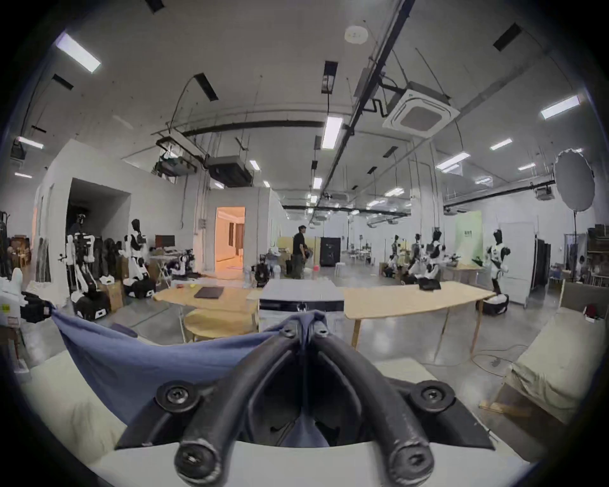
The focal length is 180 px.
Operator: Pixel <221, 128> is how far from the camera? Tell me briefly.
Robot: Its depth is about 3.1 m.
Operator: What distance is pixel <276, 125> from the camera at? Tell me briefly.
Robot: About 3.2 m from the camera.
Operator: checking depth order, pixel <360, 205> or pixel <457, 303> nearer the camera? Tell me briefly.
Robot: It's pixel <457, 303>.
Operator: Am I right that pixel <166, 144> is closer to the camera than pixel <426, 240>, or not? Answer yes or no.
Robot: yes
